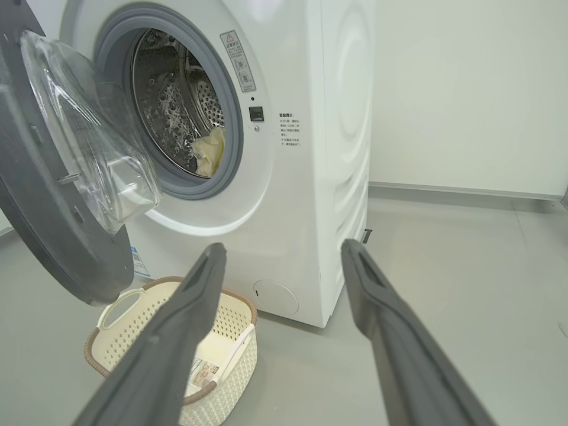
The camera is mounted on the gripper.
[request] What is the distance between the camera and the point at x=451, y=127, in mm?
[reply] 888 millimeters.
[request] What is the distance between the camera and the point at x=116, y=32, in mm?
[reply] 448 millimeters.
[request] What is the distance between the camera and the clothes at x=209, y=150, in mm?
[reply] 593 millimeters.
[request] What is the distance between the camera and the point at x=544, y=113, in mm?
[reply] 784 millimeters.
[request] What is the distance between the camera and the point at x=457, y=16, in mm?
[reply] 748 millimeters.
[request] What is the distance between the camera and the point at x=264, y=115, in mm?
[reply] 420 millimeters.
